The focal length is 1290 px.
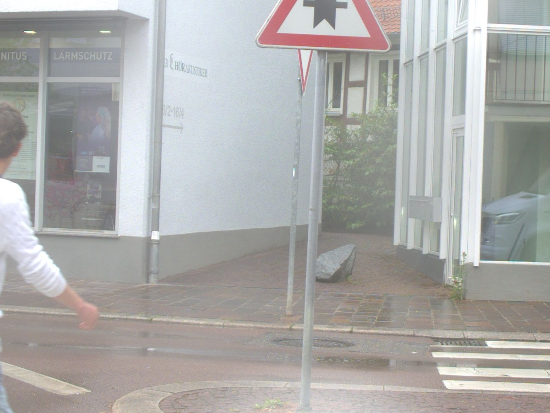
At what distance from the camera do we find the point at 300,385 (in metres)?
9.59

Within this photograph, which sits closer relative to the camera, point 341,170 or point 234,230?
point 234,230

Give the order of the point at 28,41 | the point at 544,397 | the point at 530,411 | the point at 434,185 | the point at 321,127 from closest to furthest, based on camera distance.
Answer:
the point at 530,411
the point at 544,397
the point at 28,41
the point at 434,185
the point at 321,127

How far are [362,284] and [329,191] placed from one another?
7.07 m

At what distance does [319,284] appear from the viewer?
56.6 feet

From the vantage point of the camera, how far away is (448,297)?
1637 centimetres

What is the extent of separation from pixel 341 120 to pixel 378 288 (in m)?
9.94

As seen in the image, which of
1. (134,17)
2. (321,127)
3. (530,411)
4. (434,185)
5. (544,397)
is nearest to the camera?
(530,411)

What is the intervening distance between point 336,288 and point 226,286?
57.3 inches

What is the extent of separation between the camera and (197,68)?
1789cm

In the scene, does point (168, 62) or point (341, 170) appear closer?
point (168, 62)

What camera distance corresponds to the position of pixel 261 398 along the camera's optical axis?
862 cm

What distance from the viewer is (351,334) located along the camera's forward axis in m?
13.2

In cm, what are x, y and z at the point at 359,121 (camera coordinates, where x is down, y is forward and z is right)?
(-191, 2921, 192)

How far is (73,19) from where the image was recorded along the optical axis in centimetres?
1649

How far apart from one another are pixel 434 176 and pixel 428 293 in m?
3.30

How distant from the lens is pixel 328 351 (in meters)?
12.0

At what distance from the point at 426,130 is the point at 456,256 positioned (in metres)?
3.07

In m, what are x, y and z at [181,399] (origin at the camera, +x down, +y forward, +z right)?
(1.28, 8.64, -0.63)

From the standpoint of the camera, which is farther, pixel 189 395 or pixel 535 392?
pixel 535 392

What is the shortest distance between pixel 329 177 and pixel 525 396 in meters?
15.4

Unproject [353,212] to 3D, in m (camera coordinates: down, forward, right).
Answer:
(0.13, 27.68, 1.68)

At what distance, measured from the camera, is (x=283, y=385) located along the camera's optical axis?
377 inches
